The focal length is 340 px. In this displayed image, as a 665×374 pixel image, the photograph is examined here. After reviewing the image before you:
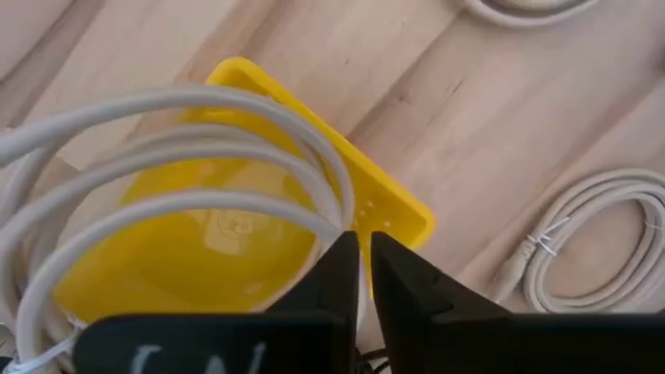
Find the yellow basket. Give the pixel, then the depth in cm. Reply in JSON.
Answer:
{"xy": [197, 260], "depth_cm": 21.1}

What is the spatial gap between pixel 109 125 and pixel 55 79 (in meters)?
0.032

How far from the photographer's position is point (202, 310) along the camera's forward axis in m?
0.215

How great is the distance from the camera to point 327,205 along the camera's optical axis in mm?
141

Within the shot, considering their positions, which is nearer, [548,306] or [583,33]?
[583,33]

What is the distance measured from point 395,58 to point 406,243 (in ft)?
0.359

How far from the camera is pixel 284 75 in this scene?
0.190 meters

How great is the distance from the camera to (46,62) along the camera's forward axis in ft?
0.553

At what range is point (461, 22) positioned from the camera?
197 mm

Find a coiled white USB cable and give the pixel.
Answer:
(208, 135)

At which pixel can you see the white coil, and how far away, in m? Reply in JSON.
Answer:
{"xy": [326, 199], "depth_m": 0.141}

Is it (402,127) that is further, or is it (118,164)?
(402,127)

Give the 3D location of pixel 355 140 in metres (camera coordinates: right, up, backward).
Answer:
(0.013, 0.031, -0.210)

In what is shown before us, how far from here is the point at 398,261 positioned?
0.083 metres

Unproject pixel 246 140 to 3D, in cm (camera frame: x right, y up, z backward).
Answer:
(-3.6, 2.0, -13.6)

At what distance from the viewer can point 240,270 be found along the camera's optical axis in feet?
0.719

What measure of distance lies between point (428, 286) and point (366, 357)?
220mm

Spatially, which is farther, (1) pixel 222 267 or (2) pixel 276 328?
(1) pixel 222 267

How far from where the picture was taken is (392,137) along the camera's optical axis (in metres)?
0.213

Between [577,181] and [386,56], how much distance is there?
6.84 inches
